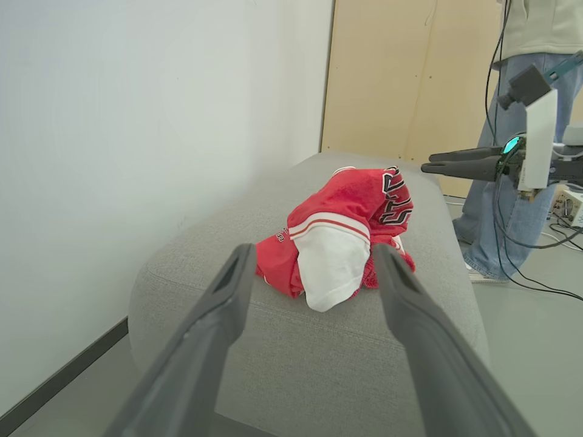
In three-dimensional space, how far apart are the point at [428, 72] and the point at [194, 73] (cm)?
124.3
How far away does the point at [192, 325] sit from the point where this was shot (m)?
0.076
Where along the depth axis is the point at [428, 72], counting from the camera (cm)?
150.4
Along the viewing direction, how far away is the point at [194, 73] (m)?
0.863
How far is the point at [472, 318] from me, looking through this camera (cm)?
41.1
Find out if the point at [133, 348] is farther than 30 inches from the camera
no
